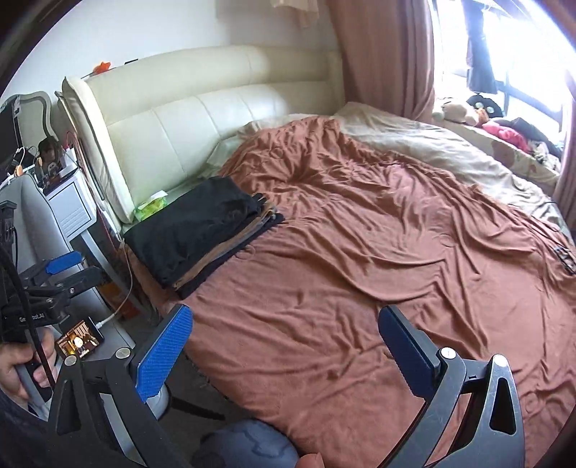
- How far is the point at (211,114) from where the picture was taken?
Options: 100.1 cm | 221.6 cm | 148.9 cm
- 100.1 cm
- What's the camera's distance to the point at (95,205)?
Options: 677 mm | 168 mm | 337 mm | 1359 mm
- 677 mm
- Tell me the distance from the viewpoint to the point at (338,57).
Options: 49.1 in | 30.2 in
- 49.1 in
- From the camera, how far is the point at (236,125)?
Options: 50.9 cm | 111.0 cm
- 111.0 cm
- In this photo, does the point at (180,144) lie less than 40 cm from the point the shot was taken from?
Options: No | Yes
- No
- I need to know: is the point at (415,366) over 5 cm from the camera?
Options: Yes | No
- Yes
